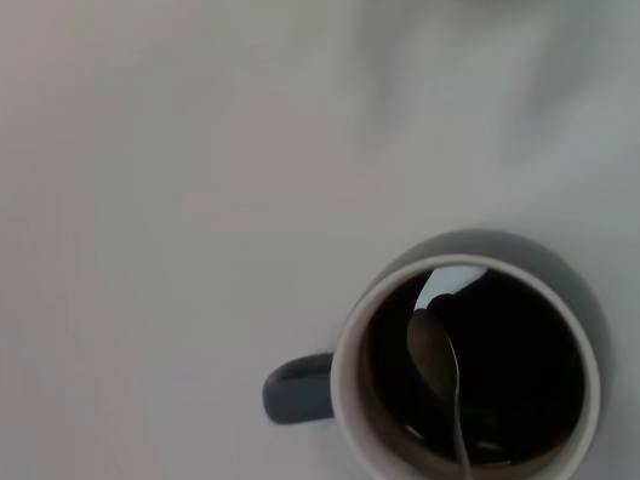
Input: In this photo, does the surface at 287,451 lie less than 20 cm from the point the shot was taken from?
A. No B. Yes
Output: A.
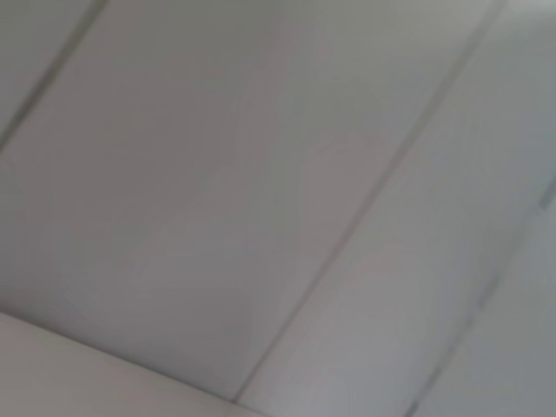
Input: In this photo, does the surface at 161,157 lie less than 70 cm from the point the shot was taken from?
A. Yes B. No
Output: A.
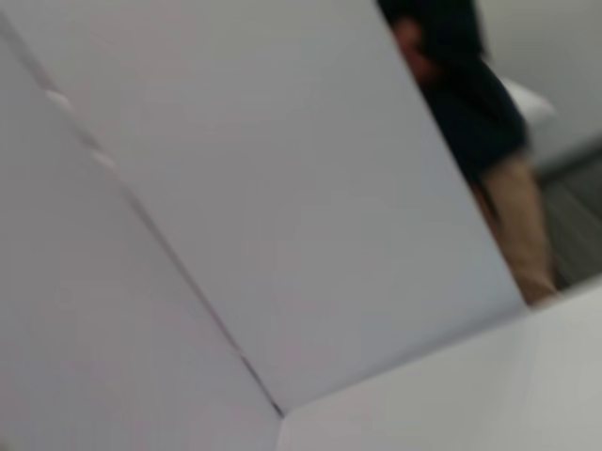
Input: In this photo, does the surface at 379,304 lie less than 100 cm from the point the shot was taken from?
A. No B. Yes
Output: B.
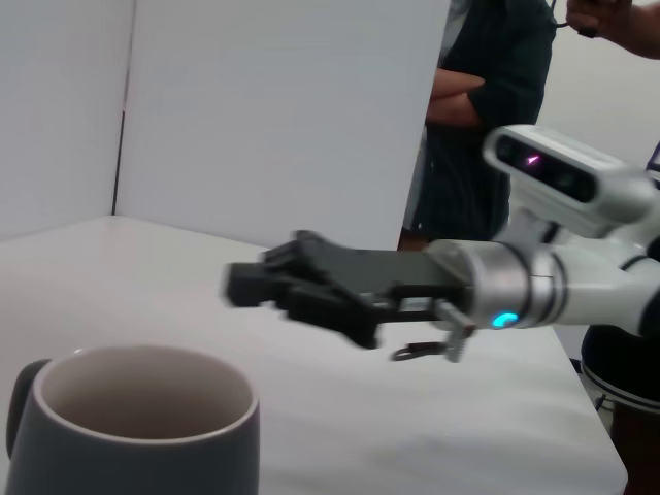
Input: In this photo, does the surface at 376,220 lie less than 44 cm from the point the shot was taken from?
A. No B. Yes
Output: A.
